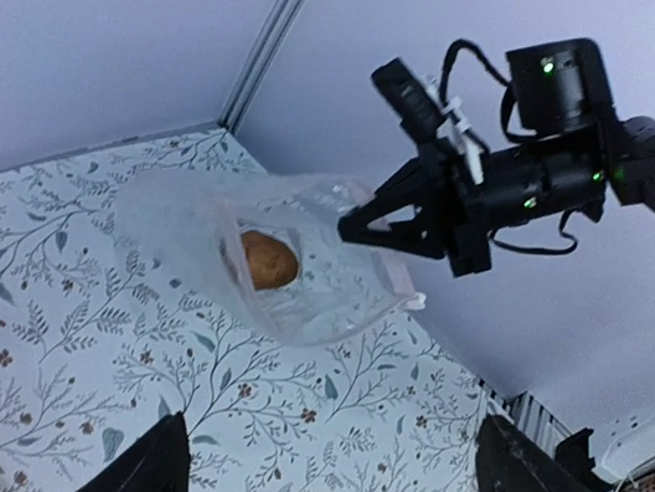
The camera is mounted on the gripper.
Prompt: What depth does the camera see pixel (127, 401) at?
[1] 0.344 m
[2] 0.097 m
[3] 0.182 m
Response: 1

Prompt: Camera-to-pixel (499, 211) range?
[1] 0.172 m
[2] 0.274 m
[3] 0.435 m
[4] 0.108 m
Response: 2

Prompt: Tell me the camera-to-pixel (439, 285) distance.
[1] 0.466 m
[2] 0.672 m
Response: 2

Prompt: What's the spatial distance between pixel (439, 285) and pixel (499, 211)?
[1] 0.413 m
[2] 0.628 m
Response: 1

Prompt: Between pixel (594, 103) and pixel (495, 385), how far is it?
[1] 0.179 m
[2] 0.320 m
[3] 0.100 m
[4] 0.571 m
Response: 4

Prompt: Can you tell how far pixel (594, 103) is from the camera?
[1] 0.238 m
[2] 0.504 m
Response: 1

